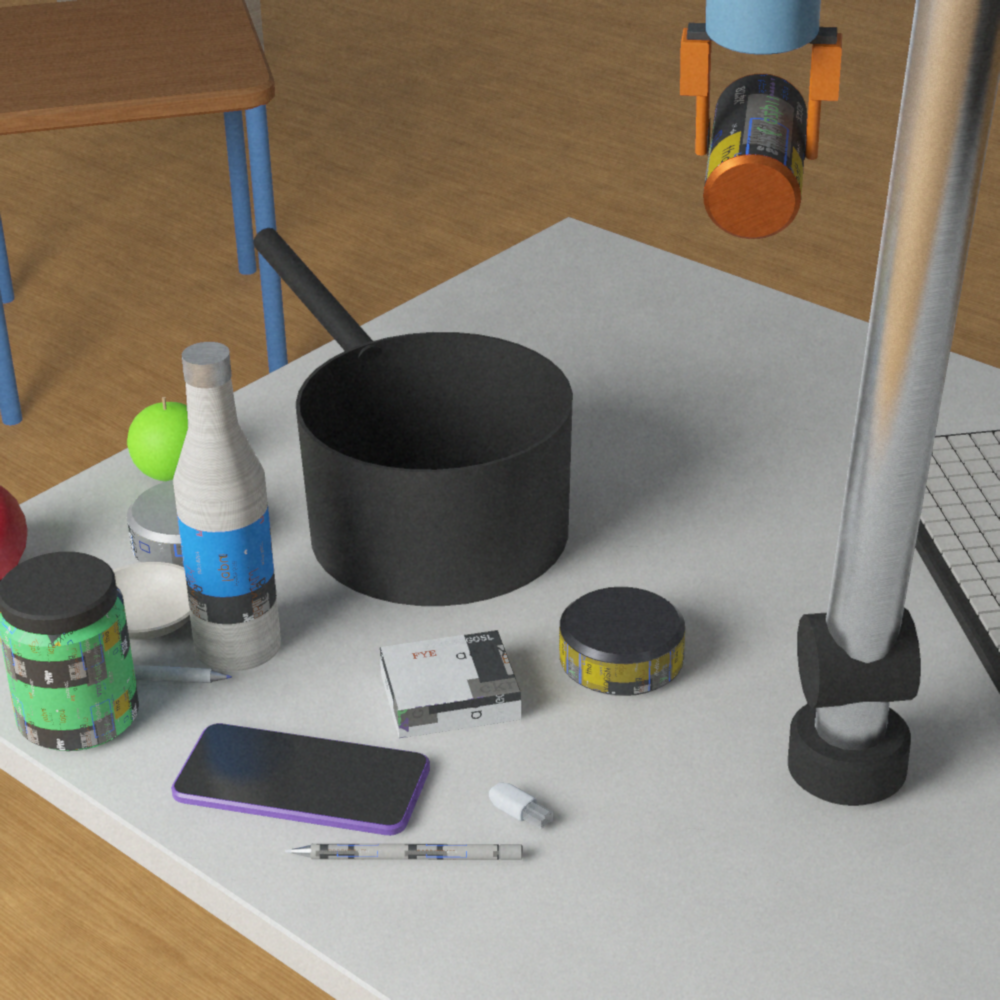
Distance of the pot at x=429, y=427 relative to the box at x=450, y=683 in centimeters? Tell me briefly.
Between the box at x=450, y=683 and the pot at x=429, y=427, the distance is 31cm.
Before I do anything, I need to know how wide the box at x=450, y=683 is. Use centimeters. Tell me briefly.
Width-wise, the box at x=450, y=683 comes in at 8cm.
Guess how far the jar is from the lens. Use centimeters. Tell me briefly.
Along the camera's viewing axis, the jar is 127cm out.
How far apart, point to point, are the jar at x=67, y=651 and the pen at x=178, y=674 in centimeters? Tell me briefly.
The vector from the jar at x=67, y=651 to the pen at x=178, y=674 has a length of 12cm.
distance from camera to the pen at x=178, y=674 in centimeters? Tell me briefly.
Along the camera's viewing axis, the pen at x=178, y=674 is 137cm out.
